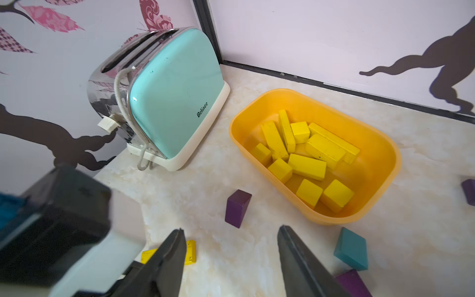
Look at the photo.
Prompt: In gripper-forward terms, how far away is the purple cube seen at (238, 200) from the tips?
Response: It's 5.8 inches.

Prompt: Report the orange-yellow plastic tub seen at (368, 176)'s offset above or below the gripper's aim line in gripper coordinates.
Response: The up/down move of the end effector in its own frame that lines it up with the orange-yellow plastic tub seen at (368, 176) is 3.1 inches down.

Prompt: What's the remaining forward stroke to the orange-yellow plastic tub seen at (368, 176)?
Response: About 6.2 inches along the axis.

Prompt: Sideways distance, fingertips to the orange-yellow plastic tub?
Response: Should be 8.8 inches to the right.

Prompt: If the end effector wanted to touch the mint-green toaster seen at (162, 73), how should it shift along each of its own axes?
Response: The hand-frame displacement from the fingertips to the mint-green toaster seen at (162, 73) is 4.7 inches to the left, 2.3 inches up and 9.4 inches forward.

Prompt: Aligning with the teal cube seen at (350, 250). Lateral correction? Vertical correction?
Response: 5.7 inches to the right and 4.5 inches down, then it's aligned.

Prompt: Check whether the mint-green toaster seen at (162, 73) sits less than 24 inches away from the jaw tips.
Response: Yes

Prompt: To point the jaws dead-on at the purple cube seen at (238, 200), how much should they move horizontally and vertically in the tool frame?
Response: In the gripper's own frame, pointing the fingers straight at the purple cube seen at (238, 200) calls for a shift of 0.4 inches to the right and 4.7 inches down.

